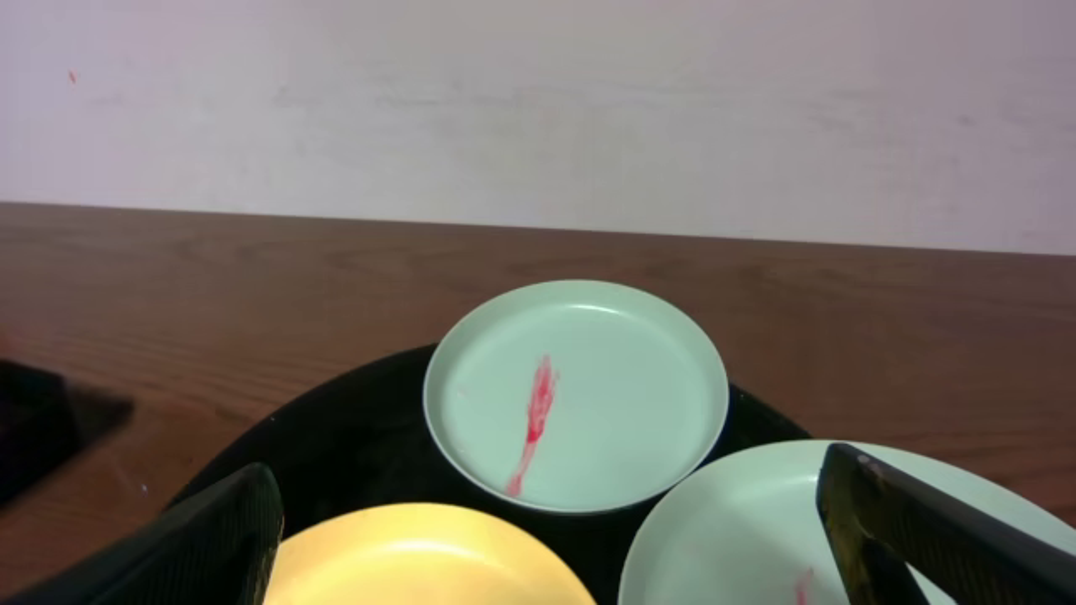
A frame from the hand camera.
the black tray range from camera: 330 mm.
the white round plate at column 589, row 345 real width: 181 mm.
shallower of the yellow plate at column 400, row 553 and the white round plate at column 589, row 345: The yellow plate.
